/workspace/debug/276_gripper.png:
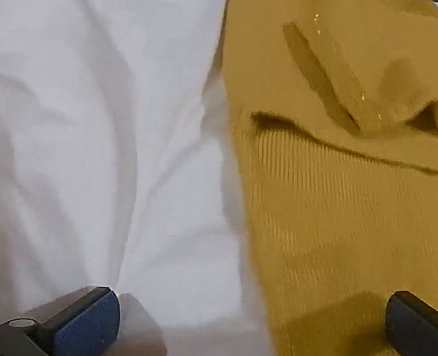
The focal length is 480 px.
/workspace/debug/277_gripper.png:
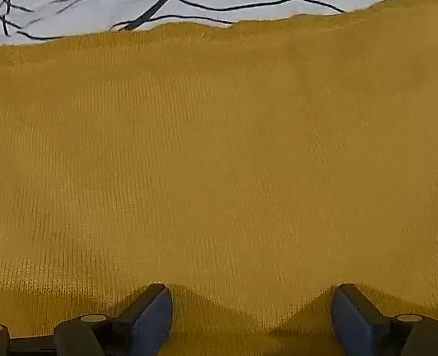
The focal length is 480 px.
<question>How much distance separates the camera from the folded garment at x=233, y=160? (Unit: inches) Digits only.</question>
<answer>7.2</answer>
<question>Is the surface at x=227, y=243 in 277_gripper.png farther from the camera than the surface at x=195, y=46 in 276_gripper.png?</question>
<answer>No.</answer>
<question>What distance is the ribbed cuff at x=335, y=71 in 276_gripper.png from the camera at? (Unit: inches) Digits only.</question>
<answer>8.8</answer>
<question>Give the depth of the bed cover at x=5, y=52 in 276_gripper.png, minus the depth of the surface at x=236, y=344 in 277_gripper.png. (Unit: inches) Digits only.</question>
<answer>2.1</answer>
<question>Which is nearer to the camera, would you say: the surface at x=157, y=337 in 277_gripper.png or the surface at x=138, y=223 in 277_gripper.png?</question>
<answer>surface at x=157, y=337 in 277_gripper.png</answer>
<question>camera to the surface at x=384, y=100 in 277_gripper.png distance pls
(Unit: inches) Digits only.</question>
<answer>7.8</answer>
